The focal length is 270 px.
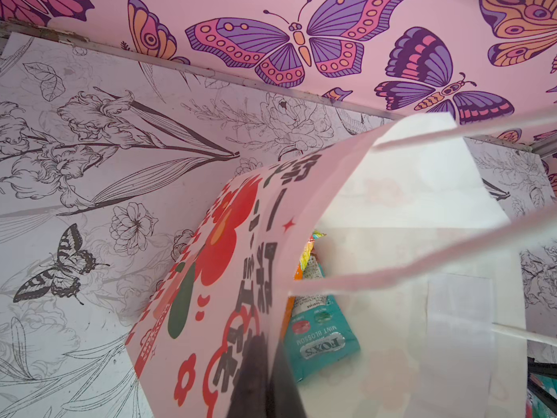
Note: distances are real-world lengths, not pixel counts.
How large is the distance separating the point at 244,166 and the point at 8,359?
0.337 meters

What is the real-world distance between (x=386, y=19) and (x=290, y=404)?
49.7 centimetres

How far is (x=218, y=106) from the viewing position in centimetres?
43.6

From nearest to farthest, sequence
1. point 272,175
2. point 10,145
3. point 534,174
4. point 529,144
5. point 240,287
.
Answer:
1. point 240,287
2. point 272,175
3. point 10,145
4. point 534,174
5. point 529,144

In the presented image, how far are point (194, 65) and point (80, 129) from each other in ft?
0.708

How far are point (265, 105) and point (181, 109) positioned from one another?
0.469 feet

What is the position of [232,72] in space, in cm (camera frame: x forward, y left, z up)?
(48.4, 8.5, 23.6)

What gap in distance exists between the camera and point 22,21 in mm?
377

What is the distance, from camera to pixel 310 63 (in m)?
0.476

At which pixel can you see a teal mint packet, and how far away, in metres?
[320,339], 0.265 metres

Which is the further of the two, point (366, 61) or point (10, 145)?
point (366, 61)

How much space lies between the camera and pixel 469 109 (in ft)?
1.996

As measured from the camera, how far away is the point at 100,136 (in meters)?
0.357

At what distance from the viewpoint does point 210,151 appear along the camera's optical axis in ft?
1.337

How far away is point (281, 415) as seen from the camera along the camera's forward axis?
6.3cm

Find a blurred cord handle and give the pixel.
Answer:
(520, 239)

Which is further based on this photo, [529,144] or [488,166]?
[529,144]

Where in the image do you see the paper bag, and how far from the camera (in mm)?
(238, 280), 142 mm

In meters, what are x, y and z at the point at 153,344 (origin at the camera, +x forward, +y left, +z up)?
(0.196, 0.092, -0.092)

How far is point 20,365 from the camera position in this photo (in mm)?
264
